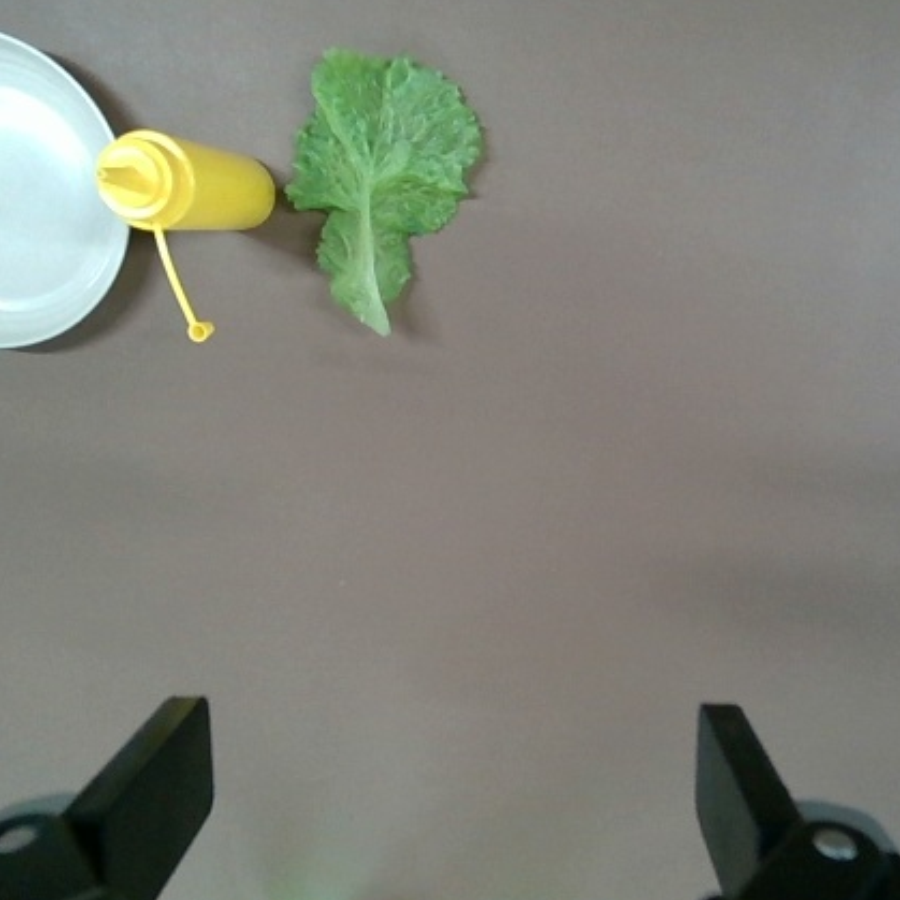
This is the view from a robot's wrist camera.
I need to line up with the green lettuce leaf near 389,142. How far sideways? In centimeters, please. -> left 6.5 cm
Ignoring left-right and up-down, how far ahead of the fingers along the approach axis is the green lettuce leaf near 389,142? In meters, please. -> 0.379 m
